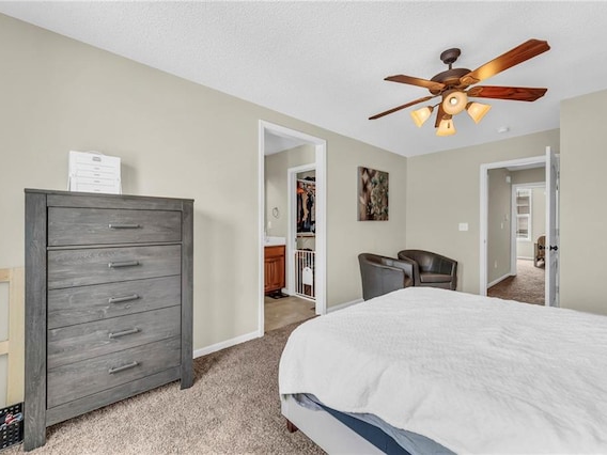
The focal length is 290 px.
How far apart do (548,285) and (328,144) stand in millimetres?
2919

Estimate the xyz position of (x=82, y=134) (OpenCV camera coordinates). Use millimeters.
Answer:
(-1531, -649, 2018)

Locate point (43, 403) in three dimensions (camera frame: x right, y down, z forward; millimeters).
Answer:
(-1382, 934, 1544)

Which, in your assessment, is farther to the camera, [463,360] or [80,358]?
[80,358]

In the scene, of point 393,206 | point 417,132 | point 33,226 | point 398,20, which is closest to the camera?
point 33,226

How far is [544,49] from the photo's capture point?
1.54 m

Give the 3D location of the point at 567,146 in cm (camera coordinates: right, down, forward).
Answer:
(260, -79, 286)

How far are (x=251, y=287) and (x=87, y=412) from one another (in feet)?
5.04

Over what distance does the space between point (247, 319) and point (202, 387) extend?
0.89 meters

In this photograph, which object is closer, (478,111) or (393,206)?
(478,111)

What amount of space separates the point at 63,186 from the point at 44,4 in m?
1.06

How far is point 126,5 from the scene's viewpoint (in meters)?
1.70

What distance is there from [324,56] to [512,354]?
215cm

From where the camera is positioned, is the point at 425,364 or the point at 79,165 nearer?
the point at 425,364

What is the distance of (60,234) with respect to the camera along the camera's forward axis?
5.20 feet

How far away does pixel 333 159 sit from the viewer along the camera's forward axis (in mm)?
3885

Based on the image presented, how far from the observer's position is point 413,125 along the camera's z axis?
363 centimetres

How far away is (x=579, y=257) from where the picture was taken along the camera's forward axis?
2802 mm

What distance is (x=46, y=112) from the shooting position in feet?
6.20

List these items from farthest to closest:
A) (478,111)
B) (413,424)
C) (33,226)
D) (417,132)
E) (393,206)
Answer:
(393,206) > (417,132) > (478,111) > (33,226) > (413,424)

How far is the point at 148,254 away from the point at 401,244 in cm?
417

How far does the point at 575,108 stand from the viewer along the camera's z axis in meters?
2.82

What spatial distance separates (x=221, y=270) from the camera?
2746mm
